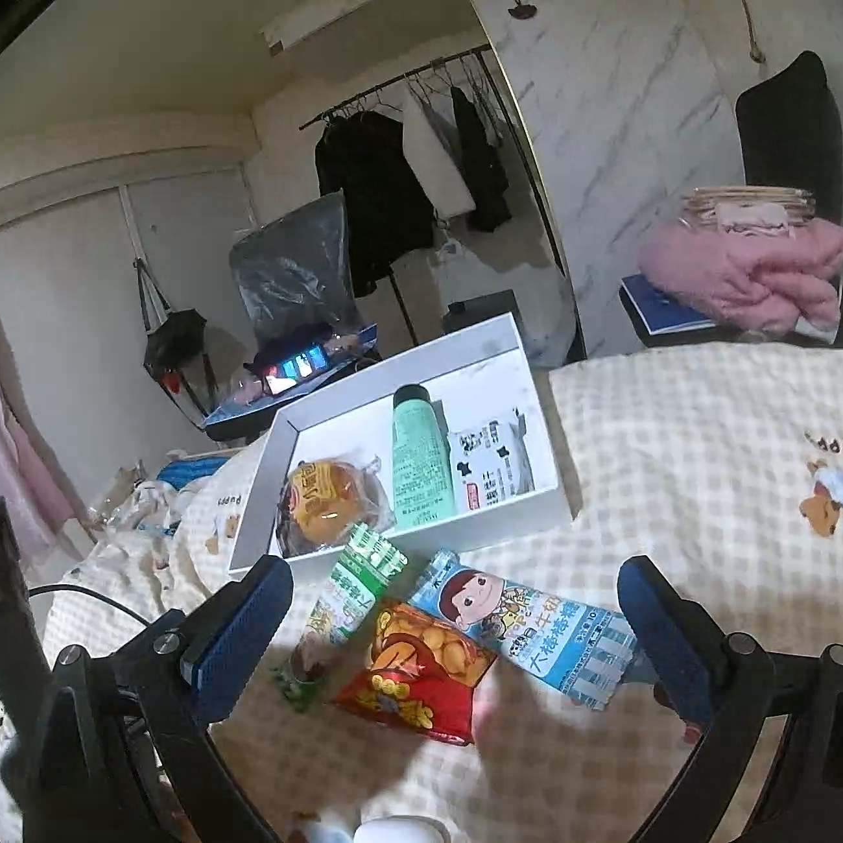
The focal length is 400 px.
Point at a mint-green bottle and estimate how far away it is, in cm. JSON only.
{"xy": [423, 484], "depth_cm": 27.9}
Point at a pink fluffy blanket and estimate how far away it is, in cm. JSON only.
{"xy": [751, 282], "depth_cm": 41.1}
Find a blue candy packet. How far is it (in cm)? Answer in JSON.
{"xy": [578, 648], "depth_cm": 14.6}
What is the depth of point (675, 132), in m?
0.758
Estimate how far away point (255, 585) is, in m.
0.088
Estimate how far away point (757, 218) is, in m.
0.404
